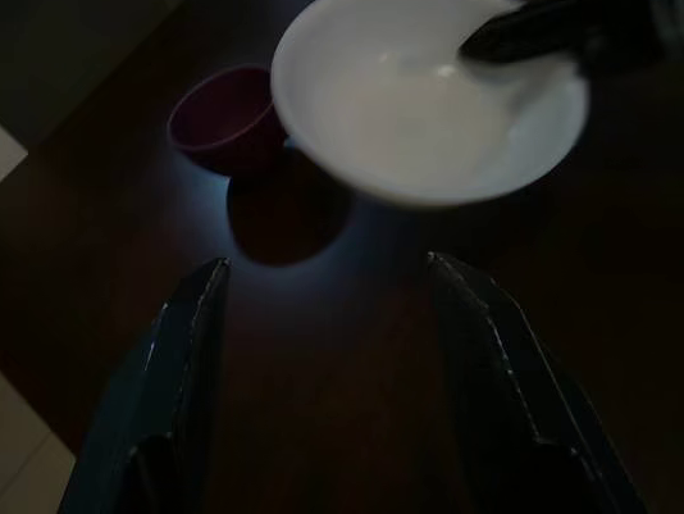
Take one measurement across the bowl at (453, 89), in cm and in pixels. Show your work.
Physical span ~ 15.5 cm
Endpoints: (273, 89), (586, 89)
Apparent span = 586 - 273 = 313 px
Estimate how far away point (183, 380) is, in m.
0.072
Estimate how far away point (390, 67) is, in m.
0.328
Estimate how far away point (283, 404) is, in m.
0.265
